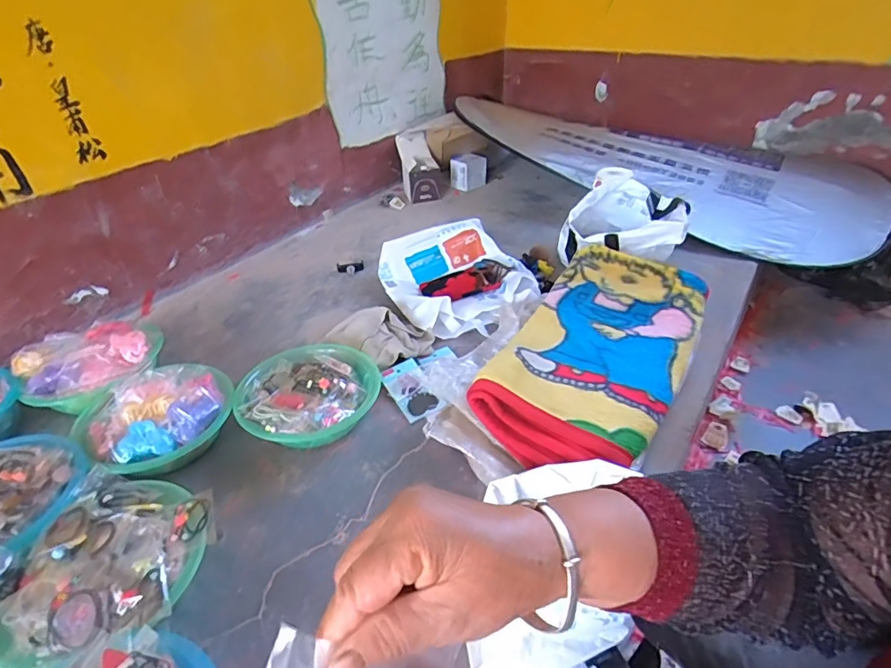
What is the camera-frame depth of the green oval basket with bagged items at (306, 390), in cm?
89.0
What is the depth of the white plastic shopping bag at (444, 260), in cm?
118.2
